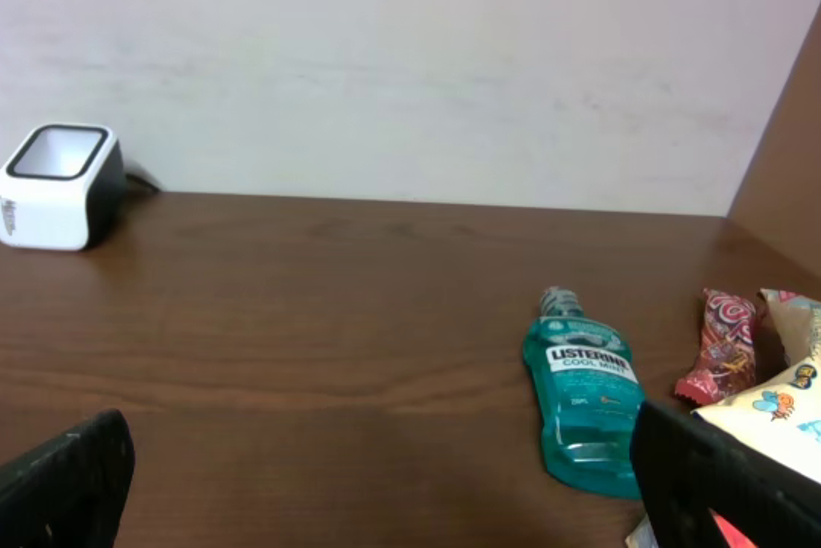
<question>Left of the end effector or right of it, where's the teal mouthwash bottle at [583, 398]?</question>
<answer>right</answer>
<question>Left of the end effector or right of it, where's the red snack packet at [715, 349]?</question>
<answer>right</answer>
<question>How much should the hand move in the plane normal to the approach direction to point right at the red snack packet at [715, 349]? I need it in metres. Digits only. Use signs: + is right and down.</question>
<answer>0.271, 0.147</answer>
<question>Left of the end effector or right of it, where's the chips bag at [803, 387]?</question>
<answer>right</answer>
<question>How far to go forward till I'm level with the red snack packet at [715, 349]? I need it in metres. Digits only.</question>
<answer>0.259</answer>
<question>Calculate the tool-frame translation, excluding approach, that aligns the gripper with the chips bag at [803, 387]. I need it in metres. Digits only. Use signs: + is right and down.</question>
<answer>0.242, 0.102</answer>
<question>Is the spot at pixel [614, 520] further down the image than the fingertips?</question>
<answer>yes</answer>
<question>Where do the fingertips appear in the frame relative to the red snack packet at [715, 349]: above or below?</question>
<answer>below</answer>
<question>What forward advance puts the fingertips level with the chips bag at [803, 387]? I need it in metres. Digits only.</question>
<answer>0.153</answer>
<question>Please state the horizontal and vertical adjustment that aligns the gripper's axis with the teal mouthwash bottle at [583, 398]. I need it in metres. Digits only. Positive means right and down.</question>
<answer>0.128, 0.124</answer>
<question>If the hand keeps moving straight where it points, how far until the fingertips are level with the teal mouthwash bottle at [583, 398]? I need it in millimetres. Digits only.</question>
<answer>171</answer>
